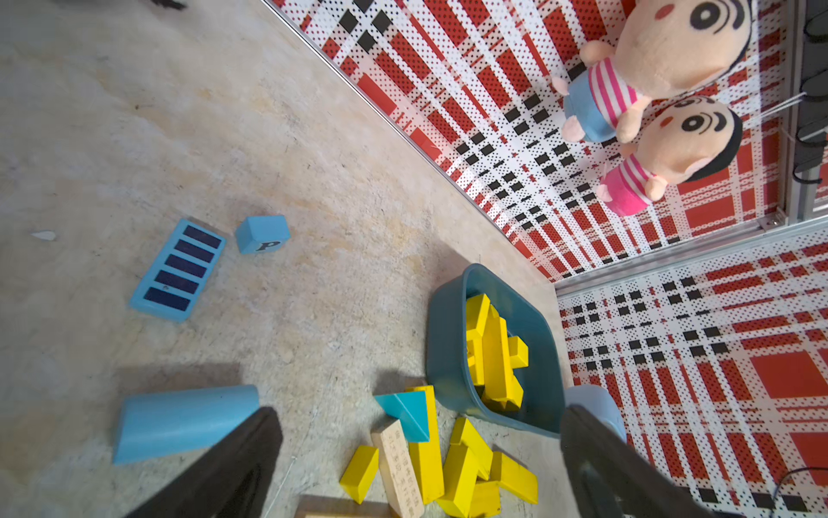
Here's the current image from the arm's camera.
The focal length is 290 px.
- Is the blue cylinder at x=168, y=423 positioned to the left or right of the gripper in this frame?
1: right
2: left
- 2: left
- What's the distance from my viewpoint to the small yellow block at x=360, y=473?
1: 21.8 centimetres
2: 43.4 centimetres
- 1: 21.8 centimetres
- Check which is nearer my gripper tips — the teal bin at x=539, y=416 or the blue cube at x=263, y=234.
1: the blue cube
2: the teal bin
- 1: the blue cube
- how do i move the hand so it points straight at the small yellow block at x=360, y=473, left/right and up/down
1: left: 4.3 centimetres, up: 14.7 centimetres
2: right: 4.3 centimetres, up: 14.7 centimetres
3: right: 4.3 centimetres, down: 14.7 centimetres
4: left: 4.3 centimetres, down: 14.7 centimetres
- 4: left: 4.3 centimetres, down: 14.7 centimetres
- If we only count the gripper's forward direction, how far is the blue cylinder at x=168, y=423 from the fingertips?
1: 3.3 centimetres
2: 5.4 centimetres
3: 2.0 centimetres
4: 9.0 centimetres
- 1: 3.3 centimetres
- In the gripper's frame of reference, is the blue cylinder at x=168, y=423 up or down from the jaws' axis, and how much?
1: down: 4.9 centimetres
2: up: 4.9 centimetres
- 1: down: 4.9 centimetres
